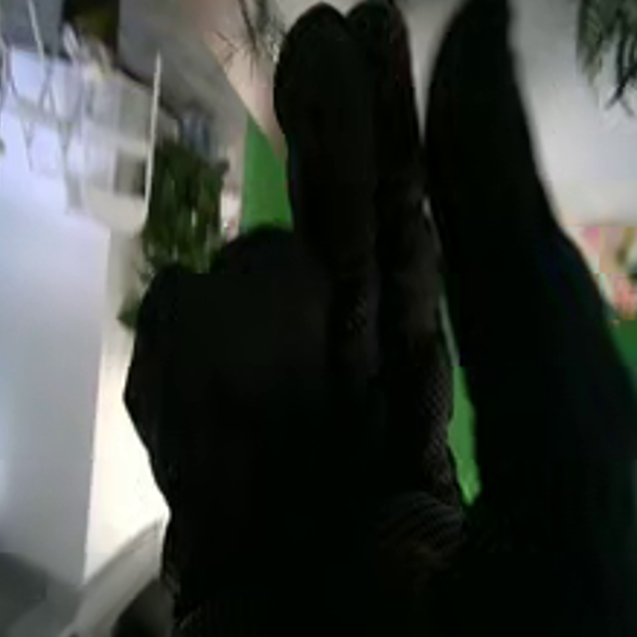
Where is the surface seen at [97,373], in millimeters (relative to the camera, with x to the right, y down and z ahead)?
(-1729, 243, 2573)

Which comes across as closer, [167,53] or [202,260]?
[167,53]

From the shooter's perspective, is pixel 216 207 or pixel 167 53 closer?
pixel 167 53

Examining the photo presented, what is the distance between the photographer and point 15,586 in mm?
2659

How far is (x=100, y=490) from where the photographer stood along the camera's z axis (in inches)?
104.69

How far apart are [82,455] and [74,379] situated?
34.2cm

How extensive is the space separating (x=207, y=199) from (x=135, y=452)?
1428 mm

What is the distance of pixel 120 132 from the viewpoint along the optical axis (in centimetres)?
246.2

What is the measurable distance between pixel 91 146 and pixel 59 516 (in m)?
1.657

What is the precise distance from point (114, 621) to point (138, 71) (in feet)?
8.397

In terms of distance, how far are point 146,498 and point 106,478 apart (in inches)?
18.98

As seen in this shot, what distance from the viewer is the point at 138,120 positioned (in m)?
2.560

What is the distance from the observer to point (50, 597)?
2624 millimetres

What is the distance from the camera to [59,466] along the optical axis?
8.586ft

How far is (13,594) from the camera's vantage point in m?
2.643

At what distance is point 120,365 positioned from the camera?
8.987 ft

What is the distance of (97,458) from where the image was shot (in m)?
2.606

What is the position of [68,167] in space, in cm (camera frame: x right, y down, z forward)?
(-182.7, -62.2, 240.2)

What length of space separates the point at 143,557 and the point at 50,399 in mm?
1110

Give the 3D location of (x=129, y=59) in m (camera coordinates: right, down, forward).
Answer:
(-1.313, -1.012, 2.278)
